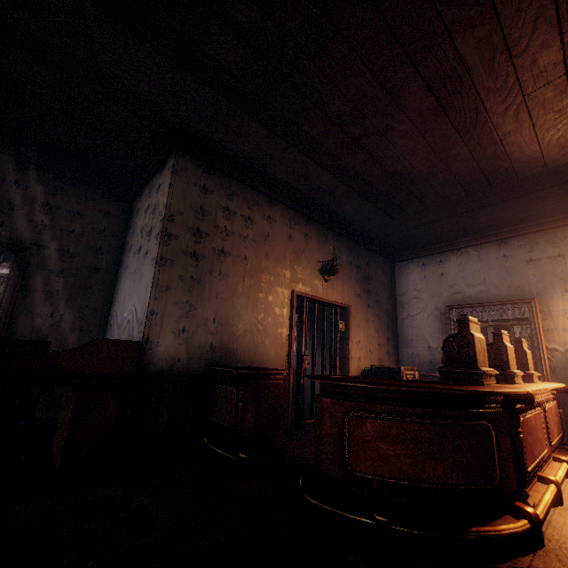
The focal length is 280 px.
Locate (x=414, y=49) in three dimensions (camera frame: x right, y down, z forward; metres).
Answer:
(1.21, -2.18, 2.63)

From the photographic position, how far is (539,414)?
2.90 meters

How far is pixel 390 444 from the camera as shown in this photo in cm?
200

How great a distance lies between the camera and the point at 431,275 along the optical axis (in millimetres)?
6836

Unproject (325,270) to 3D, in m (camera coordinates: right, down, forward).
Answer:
(0.80, -0.27, 5.54)

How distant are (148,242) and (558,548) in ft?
15.6

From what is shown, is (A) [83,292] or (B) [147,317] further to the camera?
(A) [83,292]

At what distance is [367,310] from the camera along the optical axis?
251 inches

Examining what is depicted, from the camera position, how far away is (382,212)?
18.0 feet

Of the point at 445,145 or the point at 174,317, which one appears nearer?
the point at 174,317

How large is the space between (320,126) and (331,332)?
353 cm

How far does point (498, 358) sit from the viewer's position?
3.28 m

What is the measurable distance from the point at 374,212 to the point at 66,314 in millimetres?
5523

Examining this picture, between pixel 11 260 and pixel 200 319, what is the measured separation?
2838 mm

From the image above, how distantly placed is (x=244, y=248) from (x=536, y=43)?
373cm

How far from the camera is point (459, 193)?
475 centimetres

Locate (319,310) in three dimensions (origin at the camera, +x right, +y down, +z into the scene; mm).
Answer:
(1049, 764, 8289)

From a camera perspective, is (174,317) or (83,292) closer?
(174,317)

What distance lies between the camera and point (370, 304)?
21.3 feet

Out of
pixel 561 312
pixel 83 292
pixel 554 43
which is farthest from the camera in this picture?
pixel 561 312

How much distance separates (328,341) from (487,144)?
19.6 ft

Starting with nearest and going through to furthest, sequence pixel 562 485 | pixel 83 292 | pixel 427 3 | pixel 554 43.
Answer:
1. pixel 427 3
2. pixel 554 43
3. pixel 562 485
4. pixel 83 292

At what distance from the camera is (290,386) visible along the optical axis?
443 cm
